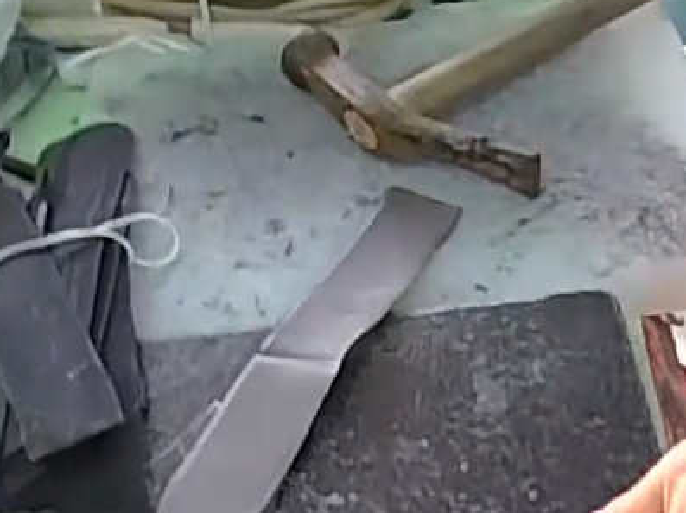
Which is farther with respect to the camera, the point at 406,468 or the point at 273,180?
the point at 273,180

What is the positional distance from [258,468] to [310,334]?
58mm

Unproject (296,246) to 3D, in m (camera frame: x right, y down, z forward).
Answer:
(-0.019, -0.004, 0.435)

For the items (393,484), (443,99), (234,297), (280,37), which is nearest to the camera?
(393,484)

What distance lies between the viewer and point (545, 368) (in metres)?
0.37

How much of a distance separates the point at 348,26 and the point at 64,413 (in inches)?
10.73

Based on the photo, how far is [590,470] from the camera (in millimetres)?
341

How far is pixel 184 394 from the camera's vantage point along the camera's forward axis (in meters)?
0.39

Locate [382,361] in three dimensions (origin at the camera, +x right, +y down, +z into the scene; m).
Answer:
(0.015, 0.039, 0.384)

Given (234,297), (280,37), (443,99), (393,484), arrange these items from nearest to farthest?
(393,484)
(234,297)
(443,99)
(280,37)

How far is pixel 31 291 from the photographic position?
16.39 inches

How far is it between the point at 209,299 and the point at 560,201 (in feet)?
0.50

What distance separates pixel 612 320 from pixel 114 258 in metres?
0.20

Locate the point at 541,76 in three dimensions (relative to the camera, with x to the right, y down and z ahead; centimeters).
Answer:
(9.4, -8.5, 48.7)

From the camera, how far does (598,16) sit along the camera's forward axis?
50.5 cm

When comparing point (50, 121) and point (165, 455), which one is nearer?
point (165, 455)

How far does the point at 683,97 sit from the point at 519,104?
7.4 centimetres

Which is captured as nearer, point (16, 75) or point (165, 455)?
point (165, 455)

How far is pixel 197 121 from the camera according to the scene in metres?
0.50

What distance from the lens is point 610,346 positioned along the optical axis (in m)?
0.37

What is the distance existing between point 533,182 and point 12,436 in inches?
8.89

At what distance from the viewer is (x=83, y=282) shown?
0.41 metres

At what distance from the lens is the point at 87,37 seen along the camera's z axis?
0.56 meters
